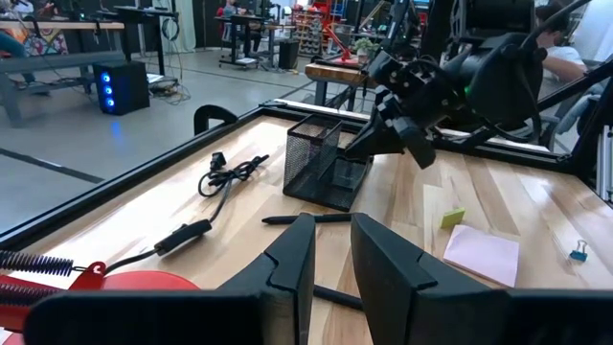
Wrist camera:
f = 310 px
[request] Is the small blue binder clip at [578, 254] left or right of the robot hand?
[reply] right
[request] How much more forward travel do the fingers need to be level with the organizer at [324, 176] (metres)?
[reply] 0.377 m
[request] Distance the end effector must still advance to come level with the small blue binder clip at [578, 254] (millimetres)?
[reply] 227 mm
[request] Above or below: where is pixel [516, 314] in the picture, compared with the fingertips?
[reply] below
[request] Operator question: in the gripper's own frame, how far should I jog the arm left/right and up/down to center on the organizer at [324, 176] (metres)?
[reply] 0.013 m to the right, 0.118 m down
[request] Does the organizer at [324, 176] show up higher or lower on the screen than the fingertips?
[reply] higher
